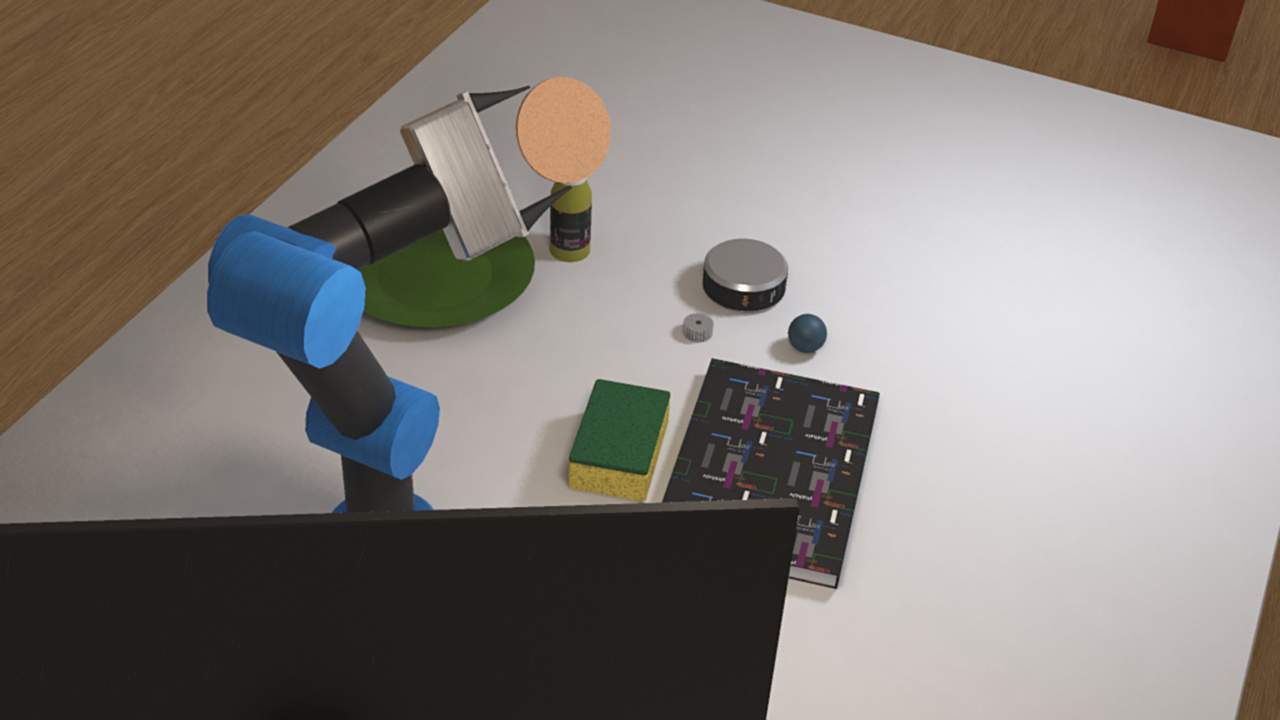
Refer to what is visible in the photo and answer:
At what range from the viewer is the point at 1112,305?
169.4cm

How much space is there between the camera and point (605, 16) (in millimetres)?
2089

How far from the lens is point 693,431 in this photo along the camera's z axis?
59.04 inches

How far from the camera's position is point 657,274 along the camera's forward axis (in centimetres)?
169.8

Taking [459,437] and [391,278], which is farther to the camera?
[391,278]

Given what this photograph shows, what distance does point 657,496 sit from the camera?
4.790 ft

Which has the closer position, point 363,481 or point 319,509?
point 363,481

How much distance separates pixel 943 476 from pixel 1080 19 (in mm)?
2792

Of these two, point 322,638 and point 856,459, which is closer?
point 322,638

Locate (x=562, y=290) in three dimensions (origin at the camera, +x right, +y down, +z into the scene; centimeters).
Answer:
(-7.8, -7.0, 167.1)

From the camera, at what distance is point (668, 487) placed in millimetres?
1445

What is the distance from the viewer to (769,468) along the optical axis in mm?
1468

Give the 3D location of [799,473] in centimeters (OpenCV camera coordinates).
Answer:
(14.1, 10.1, 146.5)

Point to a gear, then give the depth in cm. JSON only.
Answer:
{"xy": [698, 327], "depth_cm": 161.6}

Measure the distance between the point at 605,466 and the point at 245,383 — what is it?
0.364 metres

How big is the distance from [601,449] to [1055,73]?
8.755 ft

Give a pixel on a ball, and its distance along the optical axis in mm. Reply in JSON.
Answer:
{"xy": [807, 333], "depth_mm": 1589}

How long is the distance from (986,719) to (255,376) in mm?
733

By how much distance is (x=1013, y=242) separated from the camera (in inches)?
69.61
